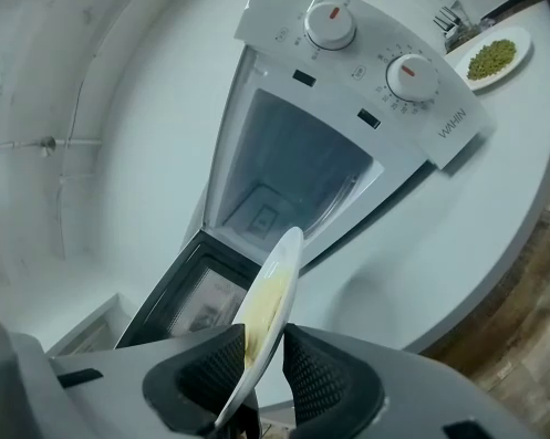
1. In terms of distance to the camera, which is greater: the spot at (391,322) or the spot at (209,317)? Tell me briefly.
The more distant is the spot at (209,317).
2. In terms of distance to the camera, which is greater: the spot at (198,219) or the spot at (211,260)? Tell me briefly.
The more distant is the spot at (198,219).
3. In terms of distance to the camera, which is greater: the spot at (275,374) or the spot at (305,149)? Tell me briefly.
The more distant is the spot at (305,149).
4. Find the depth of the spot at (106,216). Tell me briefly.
Its depth is about 1.53m.
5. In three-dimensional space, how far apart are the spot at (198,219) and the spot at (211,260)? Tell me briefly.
It's about 1.30m.
